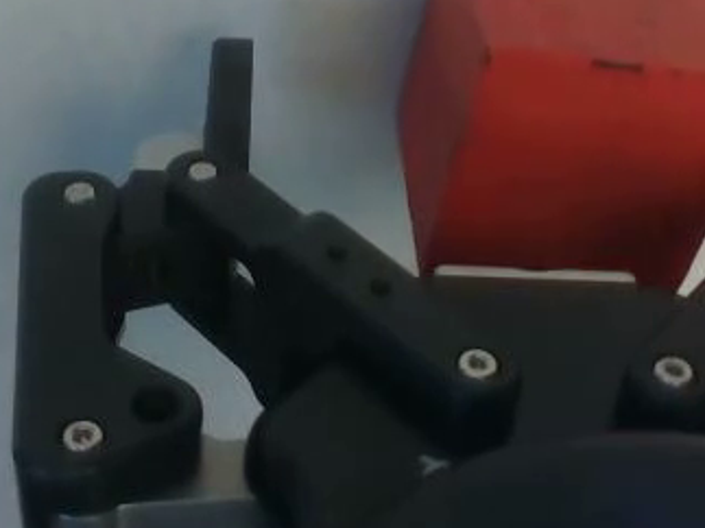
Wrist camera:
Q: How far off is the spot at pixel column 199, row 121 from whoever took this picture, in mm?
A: 270 mm.
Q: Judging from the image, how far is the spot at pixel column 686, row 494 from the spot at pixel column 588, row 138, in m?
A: 0.104 m.
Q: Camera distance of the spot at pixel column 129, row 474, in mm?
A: 140 mm.
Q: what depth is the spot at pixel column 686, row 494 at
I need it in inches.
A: 4.7 in.
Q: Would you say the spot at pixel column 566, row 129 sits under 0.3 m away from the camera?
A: Yes.
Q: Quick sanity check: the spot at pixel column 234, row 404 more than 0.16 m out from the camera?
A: Yes.
